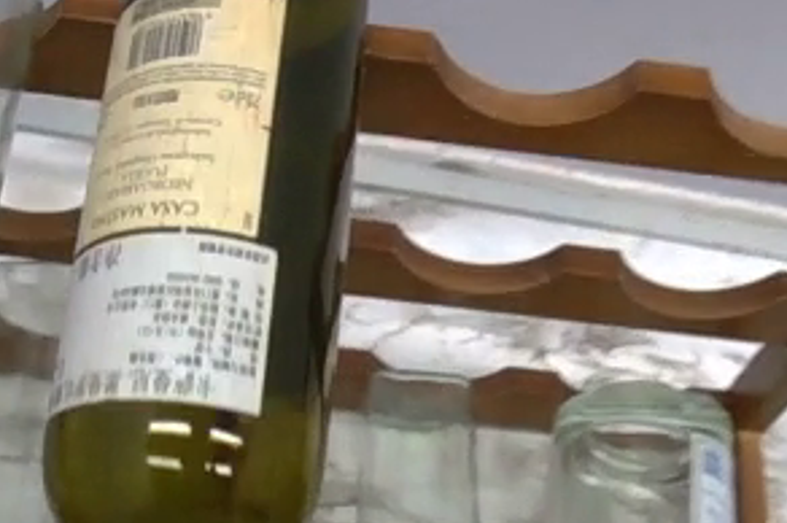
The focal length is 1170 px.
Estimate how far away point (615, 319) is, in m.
0.51
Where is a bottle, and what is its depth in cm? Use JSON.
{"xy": [200, 316], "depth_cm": 28.9}
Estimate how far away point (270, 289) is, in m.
0.30
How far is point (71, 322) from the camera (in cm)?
30.1
